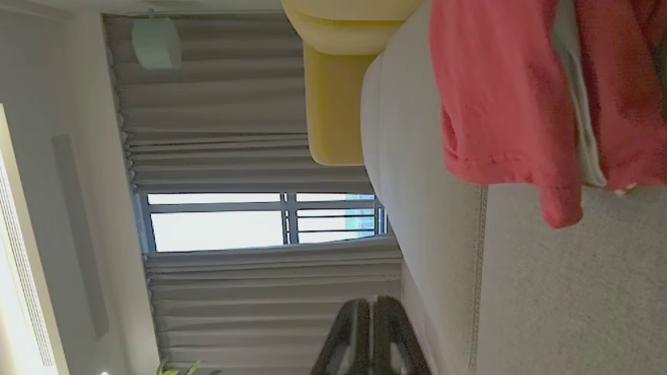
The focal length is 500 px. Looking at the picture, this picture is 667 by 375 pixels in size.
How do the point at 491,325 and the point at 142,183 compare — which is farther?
the point at 142,183

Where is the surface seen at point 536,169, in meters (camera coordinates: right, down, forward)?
(0.079, -0.007, 0.192)

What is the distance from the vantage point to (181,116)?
3803mm

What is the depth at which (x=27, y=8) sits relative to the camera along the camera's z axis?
309.6cm

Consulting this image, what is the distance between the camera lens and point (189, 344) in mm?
4148

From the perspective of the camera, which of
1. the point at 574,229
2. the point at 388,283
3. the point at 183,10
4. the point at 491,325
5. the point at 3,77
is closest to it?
the point at 574,229

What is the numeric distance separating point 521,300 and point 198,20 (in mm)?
3733

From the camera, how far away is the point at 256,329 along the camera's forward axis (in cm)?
412.7

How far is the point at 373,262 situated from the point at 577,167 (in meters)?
3.871

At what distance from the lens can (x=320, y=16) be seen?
5.185 ft

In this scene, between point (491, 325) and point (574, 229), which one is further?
point (491, 325)

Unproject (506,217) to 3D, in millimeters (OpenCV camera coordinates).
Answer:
(116, 20, 329)

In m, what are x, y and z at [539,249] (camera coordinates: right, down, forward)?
(0.114, 0.033, 0.267)

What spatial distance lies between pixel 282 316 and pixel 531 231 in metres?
4.008

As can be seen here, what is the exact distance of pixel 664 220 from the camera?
16.6 cm

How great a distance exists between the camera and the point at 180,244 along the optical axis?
4.136 m

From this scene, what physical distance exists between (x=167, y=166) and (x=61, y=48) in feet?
3.266

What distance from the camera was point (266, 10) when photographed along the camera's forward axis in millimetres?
3640

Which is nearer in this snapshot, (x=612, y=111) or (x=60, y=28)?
(x=612, y=111)

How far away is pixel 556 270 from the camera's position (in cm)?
24.3

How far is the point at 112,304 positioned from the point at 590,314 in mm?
4305

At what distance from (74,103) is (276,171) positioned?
4.763 feet

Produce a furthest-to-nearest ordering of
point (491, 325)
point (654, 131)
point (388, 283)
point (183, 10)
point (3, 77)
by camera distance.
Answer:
1. point (388, 283)
2. point (183, 10)
3. point (3, 77)
4. point (491, 325)
5. point (654, 131)
